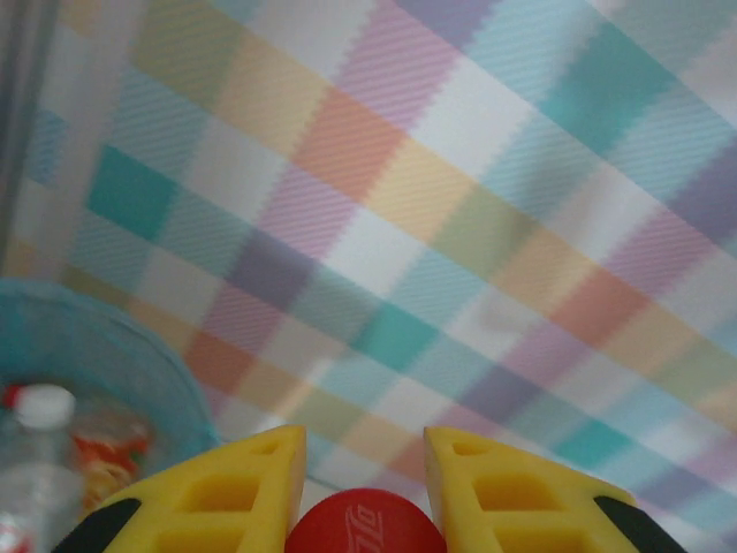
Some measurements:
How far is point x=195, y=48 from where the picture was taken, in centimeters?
Approximately 41.6 cm.
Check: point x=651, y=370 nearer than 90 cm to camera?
yes
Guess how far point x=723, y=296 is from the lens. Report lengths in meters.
It's roughly 0.515 m from the lens.
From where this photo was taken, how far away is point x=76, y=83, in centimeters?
I'd estimate 43.8 cm.
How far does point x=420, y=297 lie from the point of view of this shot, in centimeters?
I'd say 54.3 cm.
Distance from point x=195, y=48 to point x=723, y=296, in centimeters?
About 62.6 cm, straight-line.
